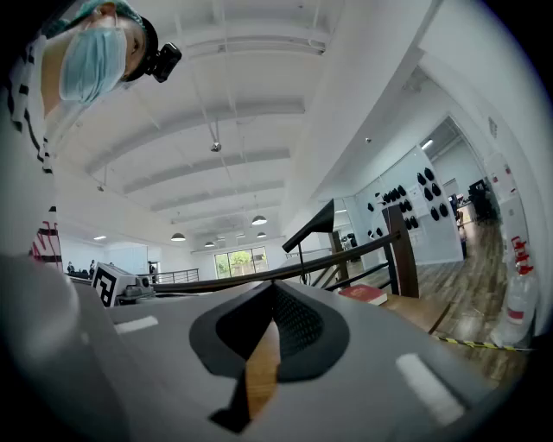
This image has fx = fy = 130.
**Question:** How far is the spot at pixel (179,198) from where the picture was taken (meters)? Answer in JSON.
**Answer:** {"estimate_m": 4.225}

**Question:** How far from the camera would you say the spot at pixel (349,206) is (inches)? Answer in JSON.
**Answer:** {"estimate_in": 158.4}

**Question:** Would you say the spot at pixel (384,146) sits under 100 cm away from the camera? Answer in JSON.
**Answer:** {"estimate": false}

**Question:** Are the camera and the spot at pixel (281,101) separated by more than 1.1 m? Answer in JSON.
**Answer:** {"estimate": true}

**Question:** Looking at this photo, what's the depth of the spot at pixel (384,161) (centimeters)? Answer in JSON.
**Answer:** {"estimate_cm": 249.7}

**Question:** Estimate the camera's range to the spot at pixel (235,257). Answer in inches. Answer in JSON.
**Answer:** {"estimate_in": 239.9}

